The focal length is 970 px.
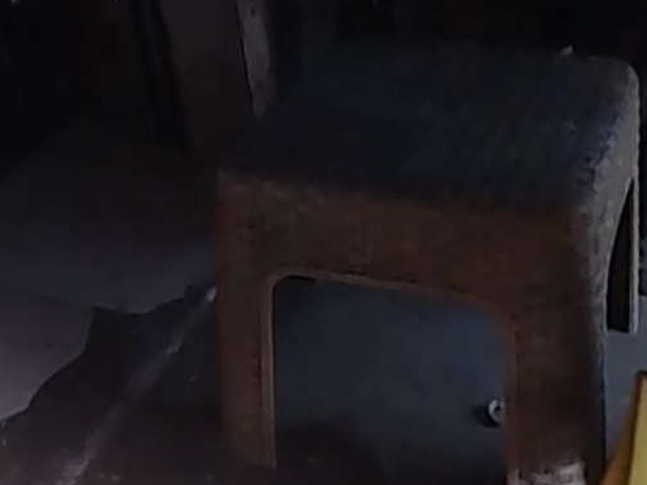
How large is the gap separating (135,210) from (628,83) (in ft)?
1.901

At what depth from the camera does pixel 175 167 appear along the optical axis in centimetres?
115.1

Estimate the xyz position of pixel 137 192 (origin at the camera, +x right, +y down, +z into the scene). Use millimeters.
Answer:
(-220, -60, 1147)

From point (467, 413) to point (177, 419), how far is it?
25.6 cm

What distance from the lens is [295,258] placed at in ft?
2.294

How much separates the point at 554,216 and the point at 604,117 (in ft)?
0.451

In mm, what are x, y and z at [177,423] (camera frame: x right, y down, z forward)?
(-130, 161, 863)

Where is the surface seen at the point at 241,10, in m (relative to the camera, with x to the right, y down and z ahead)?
(-0.076, -0.214, 0.895)

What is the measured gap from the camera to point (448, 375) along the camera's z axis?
2.942 ft

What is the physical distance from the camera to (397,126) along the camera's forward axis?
0.812 m

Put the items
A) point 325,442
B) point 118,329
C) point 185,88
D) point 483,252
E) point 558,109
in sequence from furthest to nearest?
point 185,88, point 118,329, point 325,442, point 558,109, point 483,252

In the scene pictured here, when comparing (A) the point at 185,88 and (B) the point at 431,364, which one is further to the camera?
(A) the point at 185,88

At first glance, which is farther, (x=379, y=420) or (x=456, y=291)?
(x=379, y=420)

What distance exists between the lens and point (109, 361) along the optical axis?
938 millimetres

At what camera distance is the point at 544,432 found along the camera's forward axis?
70.9cm

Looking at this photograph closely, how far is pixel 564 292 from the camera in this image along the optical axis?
649mm

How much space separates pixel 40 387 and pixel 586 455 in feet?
1.623

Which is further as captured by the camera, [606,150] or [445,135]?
[445,135]

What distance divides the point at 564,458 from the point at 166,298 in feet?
1.508

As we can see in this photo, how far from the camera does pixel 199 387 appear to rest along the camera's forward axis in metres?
0.899

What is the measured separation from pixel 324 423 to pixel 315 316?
139 millimetres

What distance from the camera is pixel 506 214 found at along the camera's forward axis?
0.645m

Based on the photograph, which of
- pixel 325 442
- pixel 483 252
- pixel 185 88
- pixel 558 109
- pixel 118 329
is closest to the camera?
pixel 483 252
